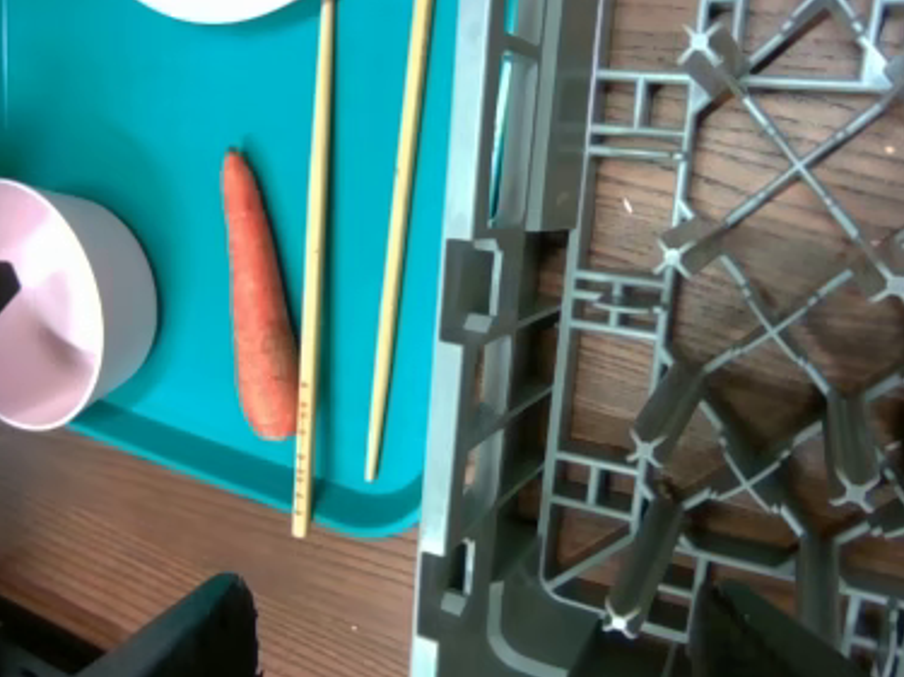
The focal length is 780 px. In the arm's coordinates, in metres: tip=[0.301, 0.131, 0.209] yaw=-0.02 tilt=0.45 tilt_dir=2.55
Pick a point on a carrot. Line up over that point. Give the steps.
Carrot: at (263, 324)
Spot straight below the gripper: (691, 325)
Error right in the image ≈ -0.180 m
Error up in the image ≈ -0.010 m
Image right, in the arm's axes = (cos(yaw), sin(yaw)) = (cos(-0.02), sin(-0.02)) = (1.000, -0.020)
Image up, in the arm's axes = (-sin(yaw), cos(yaw)) = (0.020, 1.000)
Move = error right × image right + error up × image up = -0.180 × (1.000, -0.020) + (-0.010) × (0.020, 1.000) = (-0.180, -0.006) m
New position = tip + move = (0.301, 0.131) + (-0.180, -0.006) = (0.121, 0.125) m
Distance to move = √((-0.180)² + (-0.006)²) = 0.180 m
Lined up to begin with (within 0.02 m)? 0.180 ≥ 0.02, so no
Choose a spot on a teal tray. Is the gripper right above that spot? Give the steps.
Teal tray: at (112, 92)
Spot straight below the gripper: (691, 325)
Error right in the image ≈ -0.281 m
Error up in the image ≈ 0.094 m
Image right, in the arm's axes = (cos(yaw), sin(yaw)) = (cos(-0.02), sin(-0.02)) = (1.000, -0.020)
Image up, in the arm's axes = (-sin(yaw), cos(yaw)) = (0.020, 1.000)
Move = error right × image right + error up × image up = -0.281 × (1.000, -0.020) + 0.094 × (0.020, 1.000) = (-0.279, 0.100) m
New position = tip + move = (0.301, 0.131) + (-0.279, 0.100) = (0.022, 0.231) m
Distance to move = √((-0.279)² + 0.100²) = 0.296 m
Lined up (within 0.02 m)? 0.296 ≥ 0.02, so no
